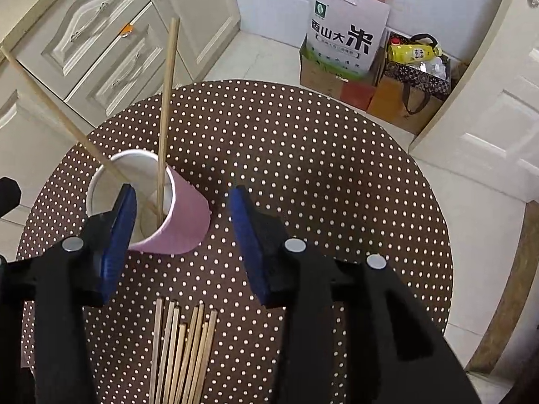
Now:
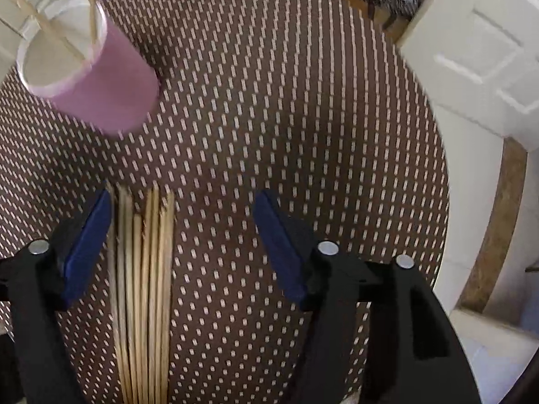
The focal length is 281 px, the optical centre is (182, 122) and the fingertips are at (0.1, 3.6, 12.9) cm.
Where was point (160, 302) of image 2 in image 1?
[193, 389]
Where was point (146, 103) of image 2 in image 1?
[198, 235]
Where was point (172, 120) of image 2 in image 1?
[220, 248]
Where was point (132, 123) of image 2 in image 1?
[184, 250]
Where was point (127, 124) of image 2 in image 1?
[179, 250]
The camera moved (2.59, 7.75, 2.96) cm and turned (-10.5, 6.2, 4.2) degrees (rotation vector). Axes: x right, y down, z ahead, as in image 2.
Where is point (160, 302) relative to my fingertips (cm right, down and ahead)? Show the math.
In image 1: (193, 389)
Lens distortion: too large to triangulate
Estimated depth ~ 20.5 cm
Right of the camera ~ -1.9 cm
Down from the camera ~ 15.5 cm
Offset = (right, down, depth) - fingertips = (-1.9, 15.5, 20.5) - (0.1, 3.6, 12.9) = (-2.0, 11.9, 7.6) cm
Would the fingertips close on that exact spot? no
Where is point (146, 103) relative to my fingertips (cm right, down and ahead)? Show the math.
In image 1: (198, 235)
Lens distortion: too large to triangulate
Estimated depth ~ 24.5 cm
Right of the camera = (x - centre x) * depth / focal length = (146 - 182) * 24.5 / 281 = -3.1 cm
Down from the camera = (y - centre y) * depth / focal length = (103 - 122) * 24.5 / 281 = -1.7 cm
Offset = (right, down, depth) - fingertips = (-3.1, -1.7, 24.5) - (0.1, 3.6, 12.9) = (-3.2, -5.3, 11.6) cm
Would the fingertips close on that exact spot? no
